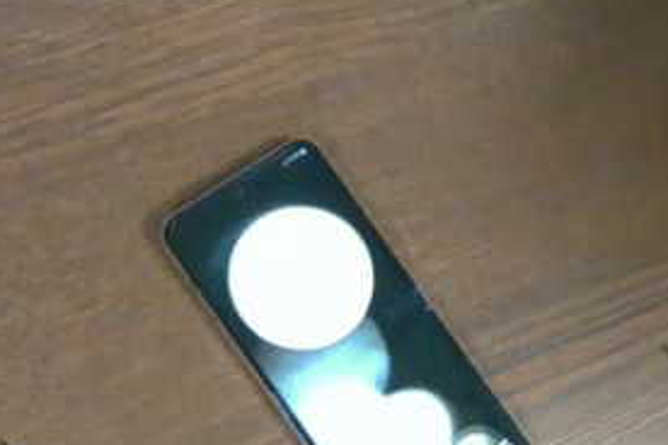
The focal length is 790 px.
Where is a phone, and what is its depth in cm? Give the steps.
Pixel: (405, 426)
Endpoints: (278, 405), (424, 301)
Size in pixels = sqrt((424 - 278)^2 + (405 - 301)^2) = 179 px
Real size: about 7.0 cm
Depth = focal length * real size / size in pixels = 790 * 7.0 / 179 = 30.9 cm
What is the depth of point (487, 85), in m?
0.36
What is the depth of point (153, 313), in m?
0.30
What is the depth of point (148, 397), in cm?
29.4
